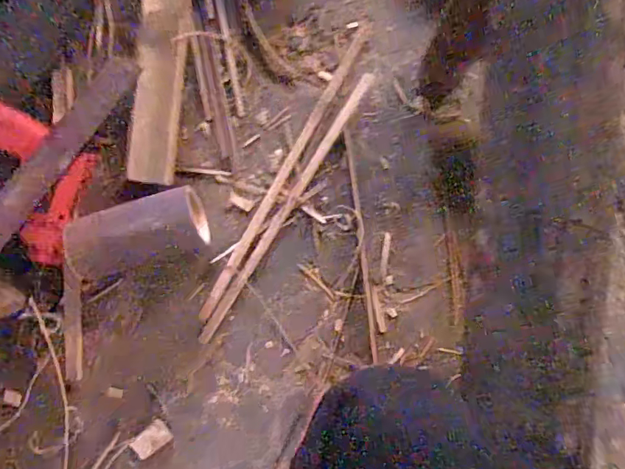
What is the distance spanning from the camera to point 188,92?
63.5 centimetres

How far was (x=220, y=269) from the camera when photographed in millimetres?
636

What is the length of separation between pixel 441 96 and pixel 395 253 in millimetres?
217

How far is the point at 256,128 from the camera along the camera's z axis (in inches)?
25.35

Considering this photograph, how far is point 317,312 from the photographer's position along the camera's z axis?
0.651m

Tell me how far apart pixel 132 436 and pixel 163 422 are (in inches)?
1.70

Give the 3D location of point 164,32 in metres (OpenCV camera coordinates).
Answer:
(-0.190, -0.260, 0.625)

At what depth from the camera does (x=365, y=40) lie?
63.7 centimetres

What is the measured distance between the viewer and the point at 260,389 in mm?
658

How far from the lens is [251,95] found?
2.118 ft

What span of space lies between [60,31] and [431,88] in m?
0.478

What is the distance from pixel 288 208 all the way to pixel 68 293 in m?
0.304

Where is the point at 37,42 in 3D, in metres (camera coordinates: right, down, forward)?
(-0.340, -0.237, 0.601)

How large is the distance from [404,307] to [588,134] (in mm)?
325

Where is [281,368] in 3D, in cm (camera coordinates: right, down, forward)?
(-4.1, 18.0, 65.6)

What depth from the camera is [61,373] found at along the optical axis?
2.108 ft

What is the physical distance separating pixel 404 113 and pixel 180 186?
309mm

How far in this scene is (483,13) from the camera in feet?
2.029
